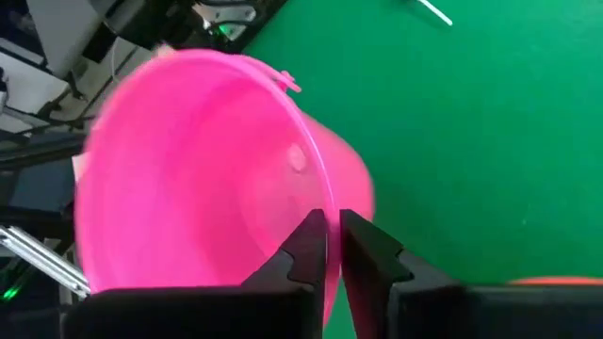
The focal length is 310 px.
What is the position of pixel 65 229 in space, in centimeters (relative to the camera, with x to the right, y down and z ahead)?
(-37.8, 9.3, 47.5)

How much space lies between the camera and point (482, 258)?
21.8 centimetres

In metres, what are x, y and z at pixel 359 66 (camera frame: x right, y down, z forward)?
(0.056, -0.108, 0.315)

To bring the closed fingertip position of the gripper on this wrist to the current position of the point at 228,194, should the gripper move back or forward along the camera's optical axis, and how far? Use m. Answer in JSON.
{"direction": "forward", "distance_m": 0.073}

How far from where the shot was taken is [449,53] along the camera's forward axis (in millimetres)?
271

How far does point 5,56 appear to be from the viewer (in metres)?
2.196

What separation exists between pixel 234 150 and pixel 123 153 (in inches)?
2.22

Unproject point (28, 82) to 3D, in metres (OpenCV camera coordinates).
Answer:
(-2.161, -0.686, 2.357)

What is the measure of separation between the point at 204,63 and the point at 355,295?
0.361ft

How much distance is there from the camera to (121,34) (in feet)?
1.067

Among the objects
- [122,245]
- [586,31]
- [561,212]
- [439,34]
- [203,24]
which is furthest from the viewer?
[203,24]

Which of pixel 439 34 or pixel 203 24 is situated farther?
pixel 203 24

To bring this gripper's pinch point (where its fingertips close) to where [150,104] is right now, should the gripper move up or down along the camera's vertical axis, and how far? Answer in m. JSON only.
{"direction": "up", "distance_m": 0.051}

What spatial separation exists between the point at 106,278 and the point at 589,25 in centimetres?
35.2

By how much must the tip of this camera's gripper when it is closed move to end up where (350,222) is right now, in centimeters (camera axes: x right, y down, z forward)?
(0.3, -0.3, -1.7)

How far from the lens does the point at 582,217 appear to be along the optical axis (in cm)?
19.7

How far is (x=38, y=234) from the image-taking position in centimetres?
44.6

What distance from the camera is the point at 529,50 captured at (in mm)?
239

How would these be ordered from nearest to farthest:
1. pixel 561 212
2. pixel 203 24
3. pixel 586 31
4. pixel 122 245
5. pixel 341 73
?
1. pixel 122 245
2. pixel 561 212
3. pixel 586 31
4. pixel 341 73
5. pixel 203 24

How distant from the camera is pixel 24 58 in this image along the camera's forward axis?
226.0 cm

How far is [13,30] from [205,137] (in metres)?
3.022

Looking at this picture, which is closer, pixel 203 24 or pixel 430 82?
pixel 430 82

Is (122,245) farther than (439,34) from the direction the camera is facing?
No

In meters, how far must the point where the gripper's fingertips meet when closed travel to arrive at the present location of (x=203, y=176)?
0.100

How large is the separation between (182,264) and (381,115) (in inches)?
8.31

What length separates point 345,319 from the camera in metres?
0.253

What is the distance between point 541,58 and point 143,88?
0.277 metres
